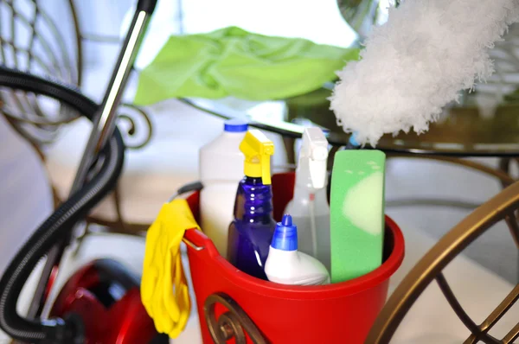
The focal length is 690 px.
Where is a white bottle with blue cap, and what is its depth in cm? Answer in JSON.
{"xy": [221, 181], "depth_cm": 106.0}
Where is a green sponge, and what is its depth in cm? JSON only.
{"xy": [357, 212], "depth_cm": 86.7}
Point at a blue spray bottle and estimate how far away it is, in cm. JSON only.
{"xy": [253, 207], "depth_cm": 93.5}
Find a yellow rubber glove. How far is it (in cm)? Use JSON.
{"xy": [167, 270], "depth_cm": 94.9}
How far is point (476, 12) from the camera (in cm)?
86.1
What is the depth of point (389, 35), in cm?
91.3
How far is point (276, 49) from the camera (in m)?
1.476
